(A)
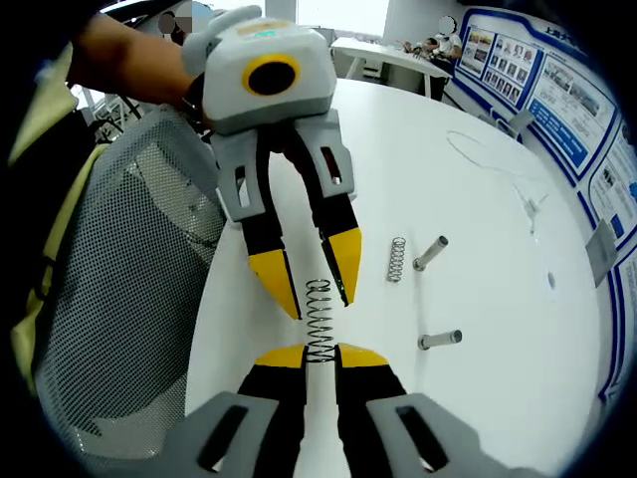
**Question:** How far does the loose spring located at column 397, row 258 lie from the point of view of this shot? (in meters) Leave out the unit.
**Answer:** 0.224

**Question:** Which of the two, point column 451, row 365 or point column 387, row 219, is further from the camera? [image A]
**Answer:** point column 387, row 219

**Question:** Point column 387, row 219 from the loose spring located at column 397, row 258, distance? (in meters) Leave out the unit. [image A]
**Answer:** 0.059

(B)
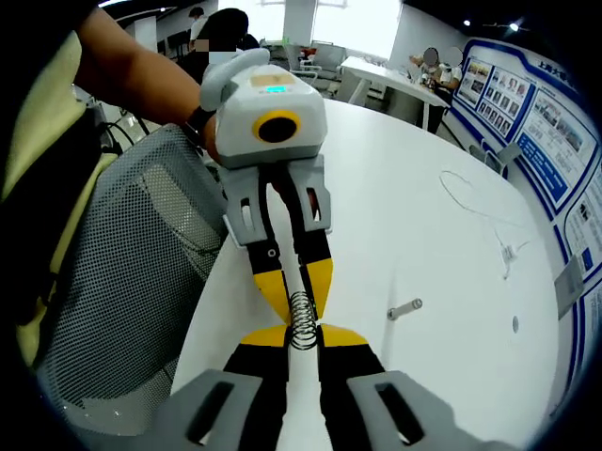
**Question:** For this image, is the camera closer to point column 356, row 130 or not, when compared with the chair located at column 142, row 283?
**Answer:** No.

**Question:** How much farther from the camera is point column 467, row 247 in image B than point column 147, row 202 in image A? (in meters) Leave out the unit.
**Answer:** 0.134

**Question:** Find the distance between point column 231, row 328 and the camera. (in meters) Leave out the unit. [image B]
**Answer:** 0.196

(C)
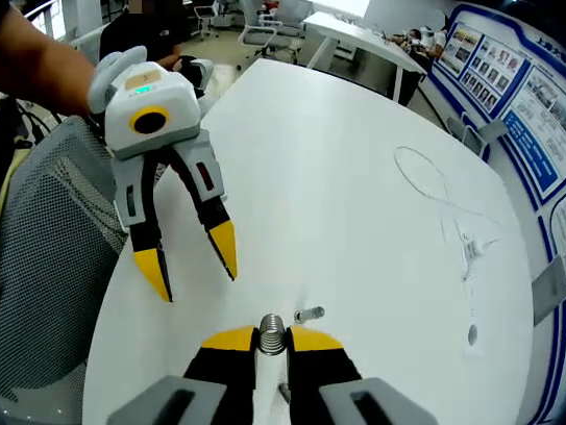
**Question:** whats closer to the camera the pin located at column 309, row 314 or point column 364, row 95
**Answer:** pin located at column 309, row 314

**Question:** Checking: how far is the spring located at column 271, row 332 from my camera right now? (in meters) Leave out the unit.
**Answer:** 0.108

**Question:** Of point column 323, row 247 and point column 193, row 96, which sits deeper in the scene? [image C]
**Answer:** point column 323, row 247

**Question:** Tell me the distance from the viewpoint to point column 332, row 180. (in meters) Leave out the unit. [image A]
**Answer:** 0.125

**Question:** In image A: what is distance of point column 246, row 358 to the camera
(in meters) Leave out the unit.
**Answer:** 0.171

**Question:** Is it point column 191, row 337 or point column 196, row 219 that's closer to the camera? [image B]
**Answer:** point column 191, row 337

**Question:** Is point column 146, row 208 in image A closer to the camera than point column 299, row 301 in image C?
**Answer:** Yes.

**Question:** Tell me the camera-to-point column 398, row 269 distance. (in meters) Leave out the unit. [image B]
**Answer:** 0.260

